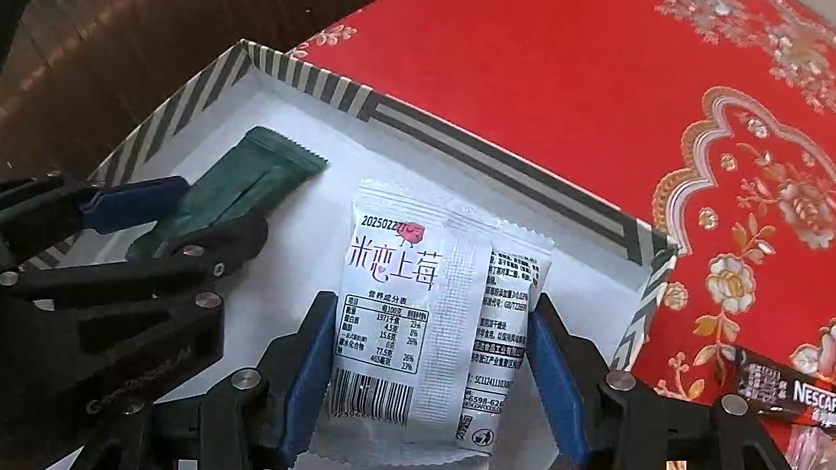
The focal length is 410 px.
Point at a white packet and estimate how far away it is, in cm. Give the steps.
Position in the image: (417, 323)
Edge pixels: (337, 317), (523, 350)
Apparent size = sqrt((523 - 337)**2 + (350 - 317)**2) = 189 px
Actual size ~ 5.1 cm
Depth = focal length * actual size / apparent size = 410 * 5.1 / 189 = 11.1 cm
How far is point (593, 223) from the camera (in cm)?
12.5
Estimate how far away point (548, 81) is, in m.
0.20
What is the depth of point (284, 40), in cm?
45.7
